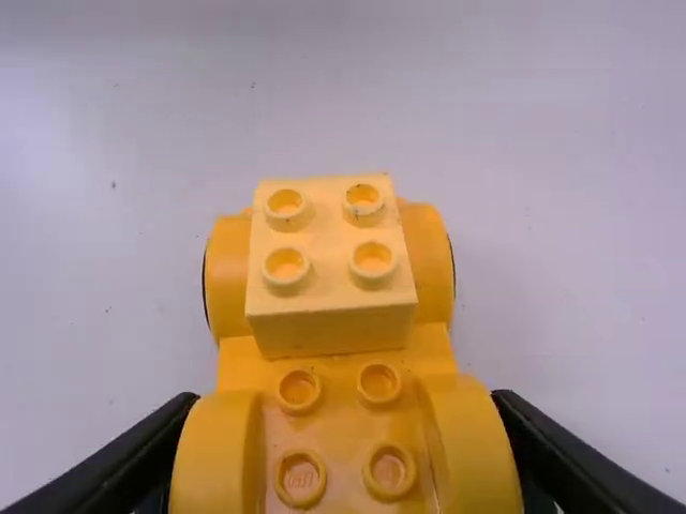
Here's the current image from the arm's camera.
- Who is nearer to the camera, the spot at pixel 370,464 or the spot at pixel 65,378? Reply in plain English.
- Pretty sure it's the spot at pixel 370,464.
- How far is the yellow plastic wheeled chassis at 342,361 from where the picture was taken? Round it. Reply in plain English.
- It's 8 centimeters away.
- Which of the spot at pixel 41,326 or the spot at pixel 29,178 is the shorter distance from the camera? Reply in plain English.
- The spot at pixel 41,326 is in front.
